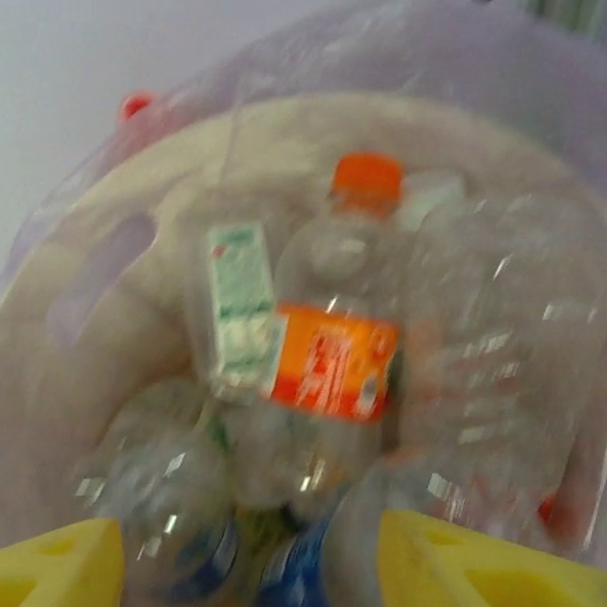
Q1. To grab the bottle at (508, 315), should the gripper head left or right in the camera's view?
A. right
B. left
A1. A. right

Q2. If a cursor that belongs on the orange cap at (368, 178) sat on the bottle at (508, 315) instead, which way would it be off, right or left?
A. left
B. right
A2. B. right

